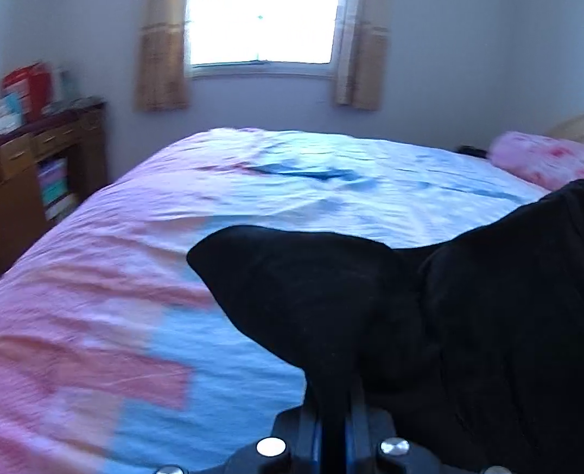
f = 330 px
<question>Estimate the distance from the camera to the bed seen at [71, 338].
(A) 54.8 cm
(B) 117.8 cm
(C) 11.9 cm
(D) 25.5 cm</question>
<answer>D</answer>
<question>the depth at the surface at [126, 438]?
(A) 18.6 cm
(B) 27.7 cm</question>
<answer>A</answer>
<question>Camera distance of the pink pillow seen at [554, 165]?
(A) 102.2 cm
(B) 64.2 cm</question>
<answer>A</answer>
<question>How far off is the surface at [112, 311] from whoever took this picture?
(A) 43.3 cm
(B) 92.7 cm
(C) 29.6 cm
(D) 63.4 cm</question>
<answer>C</answer>
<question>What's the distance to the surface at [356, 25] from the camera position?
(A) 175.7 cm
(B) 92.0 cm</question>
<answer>A</answer>
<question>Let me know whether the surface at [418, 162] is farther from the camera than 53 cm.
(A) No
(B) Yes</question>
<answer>B</answer>
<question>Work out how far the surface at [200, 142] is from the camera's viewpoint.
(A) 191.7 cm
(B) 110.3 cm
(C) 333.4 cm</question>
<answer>B</answer>
